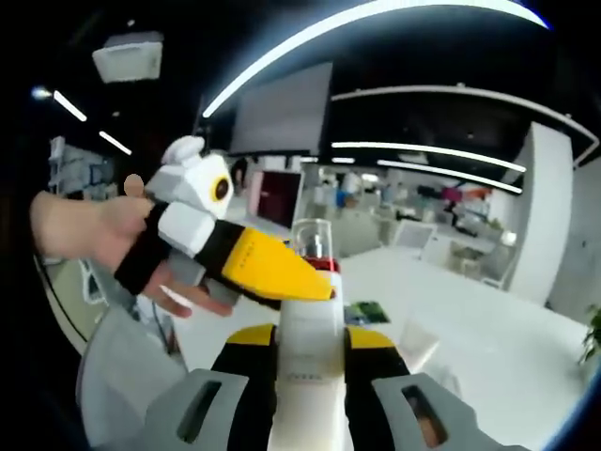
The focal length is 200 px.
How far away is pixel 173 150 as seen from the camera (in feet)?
0.426

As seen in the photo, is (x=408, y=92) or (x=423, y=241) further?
(x=408, y=92)

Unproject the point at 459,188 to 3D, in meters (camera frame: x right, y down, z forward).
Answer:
(3.773, -1.192, 3.971)

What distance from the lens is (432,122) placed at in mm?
2842

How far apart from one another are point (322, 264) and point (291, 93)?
0.720 meters

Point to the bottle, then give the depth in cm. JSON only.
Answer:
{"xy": [308, 325], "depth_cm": 9.9}

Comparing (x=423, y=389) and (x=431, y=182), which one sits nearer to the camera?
(x=423, y=389)

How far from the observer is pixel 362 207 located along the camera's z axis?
10.235 feet

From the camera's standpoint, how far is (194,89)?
7.450 feet

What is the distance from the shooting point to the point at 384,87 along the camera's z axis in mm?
2251

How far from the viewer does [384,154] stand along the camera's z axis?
4701 mm

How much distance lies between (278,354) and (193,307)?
0.489 metres

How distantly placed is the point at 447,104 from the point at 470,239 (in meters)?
2.160

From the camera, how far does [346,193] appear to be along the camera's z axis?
3.217 meters

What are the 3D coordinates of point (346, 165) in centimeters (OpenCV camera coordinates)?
(93.6, -189.9, 519.1)

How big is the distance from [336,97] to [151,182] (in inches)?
142.36

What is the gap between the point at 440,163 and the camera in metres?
4.098

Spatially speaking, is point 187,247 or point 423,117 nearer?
point 187,247
